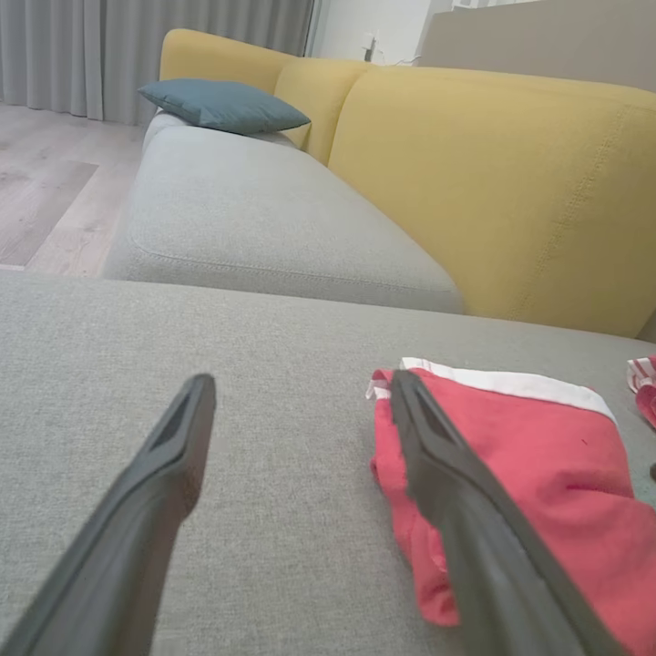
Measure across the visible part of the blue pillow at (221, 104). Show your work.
Physical span ≈ 66.3 cm
Opposite edges: (140, 89), (310, 121)
Apparent span = √((310 − 140)² + (121 − 89)²) = 173 px
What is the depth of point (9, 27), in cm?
282.9
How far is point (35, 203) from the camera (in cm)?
155.1
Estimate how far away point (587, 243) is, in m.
0.65
